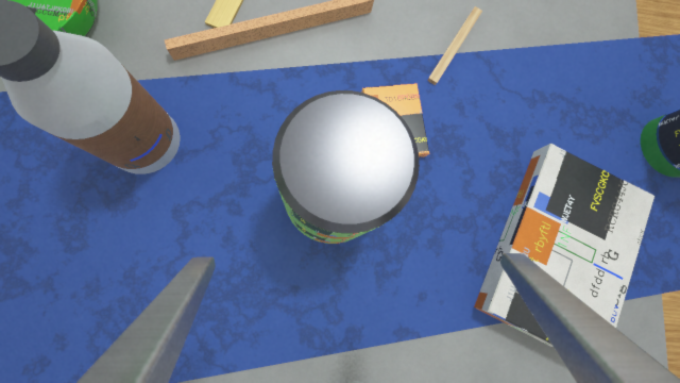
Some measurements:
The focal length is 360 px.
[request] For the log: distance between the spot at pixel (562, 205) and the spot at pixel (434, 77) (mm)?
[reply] about 145 millimeters
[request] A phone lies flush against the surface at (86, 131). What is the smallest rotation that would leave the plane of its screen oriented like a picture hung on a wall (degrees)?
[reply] about 0°
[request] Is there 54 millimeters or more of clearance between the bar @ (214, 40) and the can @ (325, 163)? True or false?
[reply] true
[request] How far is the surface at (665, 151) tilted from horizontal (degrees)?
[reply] about 89°
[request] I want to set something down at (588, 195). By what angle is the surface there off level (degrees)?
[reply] about 0°
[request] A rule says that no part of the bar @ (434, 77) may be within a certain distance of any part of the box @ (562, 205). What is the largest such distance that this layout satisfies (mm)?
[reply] about 101 millimeters
